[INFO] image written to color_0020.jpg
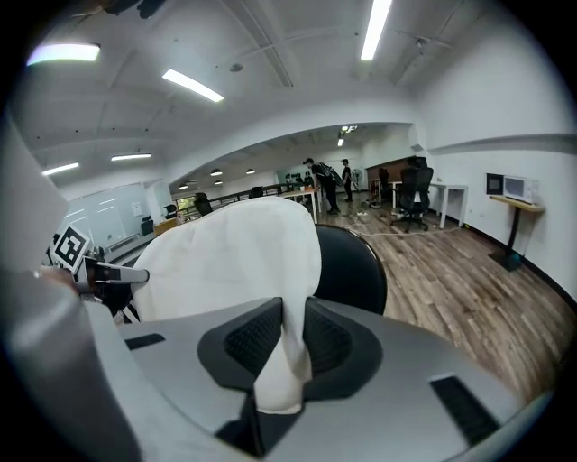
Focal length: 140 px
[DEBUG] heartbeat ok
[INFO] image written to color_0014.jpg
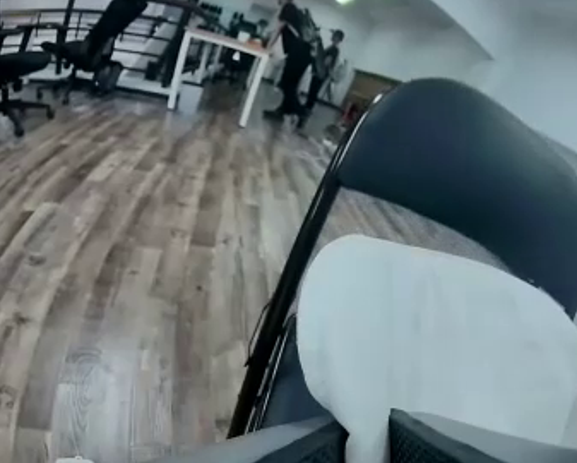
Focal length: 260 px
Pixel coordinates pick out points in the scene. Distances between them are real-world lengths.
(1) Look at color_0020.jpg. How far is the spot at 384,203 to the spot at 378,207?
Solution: 0.42 m
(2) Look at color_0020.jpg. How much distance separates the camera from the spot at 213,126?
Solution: 2.17 m
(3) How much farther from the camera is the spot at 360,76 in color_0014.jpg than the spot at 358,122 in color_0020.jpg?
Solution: 2.45 m
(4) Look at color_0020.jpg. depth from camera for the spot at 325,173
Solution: 2.47 m
